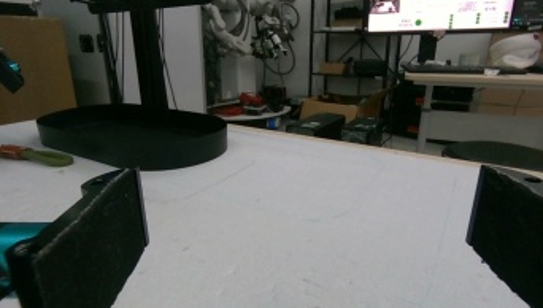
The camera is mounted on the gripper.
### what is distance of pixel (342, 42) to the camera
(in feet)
10.5 ft

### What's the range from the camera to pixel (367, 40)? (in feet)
10.1 ft

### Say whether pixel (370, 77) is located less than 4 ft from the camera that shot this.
no

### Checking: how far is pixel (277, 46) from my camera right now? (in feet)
9.6 ft

